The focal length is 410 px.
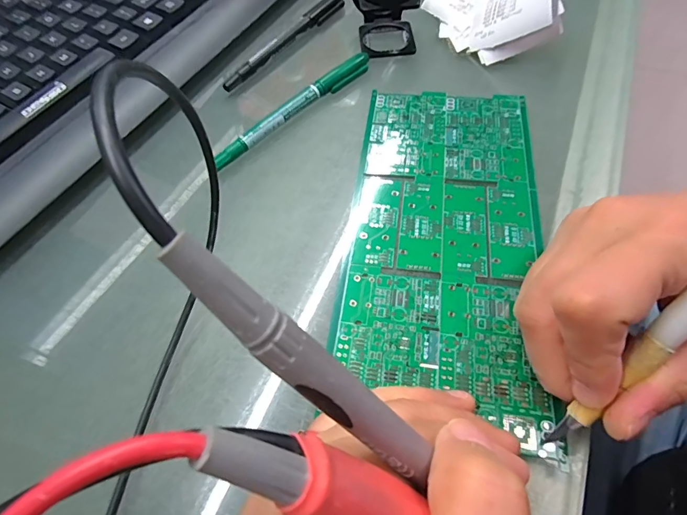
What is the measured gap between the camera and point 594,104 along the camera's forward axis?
0.267 metres

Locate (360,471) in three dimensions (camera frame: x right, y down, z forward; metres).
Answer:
(0.003, 0.042, 0.080)

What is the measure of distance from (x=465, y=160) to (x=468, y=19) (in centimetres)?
13.8

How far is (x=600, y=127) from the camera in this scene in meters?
0.258

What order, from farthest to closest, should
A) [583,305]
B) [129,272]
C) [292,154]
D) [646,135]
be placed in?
1. [646,135]
2. [292,154]
3. [129,272]
4. [583,305]

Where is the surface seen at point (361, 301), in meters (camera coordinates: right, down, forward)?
(0.009, 0.021, 0.198)

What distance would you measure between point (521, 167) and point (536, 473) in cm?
16.0

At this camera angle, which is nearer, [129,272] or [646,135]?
[129,272]

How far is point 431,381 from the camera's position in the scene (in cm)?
17.5

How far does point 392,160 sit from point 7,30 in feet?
0.924

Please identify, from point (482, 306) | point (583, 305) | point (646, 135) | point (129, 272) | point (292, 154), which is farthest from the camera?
point (646, 135)

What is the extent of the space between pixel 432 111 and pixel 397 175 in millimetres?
60

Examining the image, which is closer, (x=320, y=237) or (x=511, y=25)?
(x=320, y=237)

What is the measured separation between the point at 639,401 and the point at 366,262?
12.3cm

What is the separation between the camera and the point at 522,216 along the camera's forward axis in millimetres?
219

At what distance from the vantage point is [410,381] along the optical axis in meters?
0.176

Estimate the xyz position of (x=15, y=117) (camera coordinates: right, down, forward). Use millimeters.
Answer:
(-195, -84, 243)

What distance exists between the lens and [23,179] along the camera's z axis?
0.239m

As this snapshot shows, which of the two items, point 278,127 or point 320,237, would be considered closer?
point 320,237

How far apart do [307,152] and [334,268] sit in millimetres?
89

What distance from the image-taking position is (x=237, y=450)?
62 mm

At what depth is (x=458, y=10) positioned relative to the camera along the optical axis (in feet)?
1.037

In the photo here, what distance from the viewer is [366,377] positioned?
0.178 m
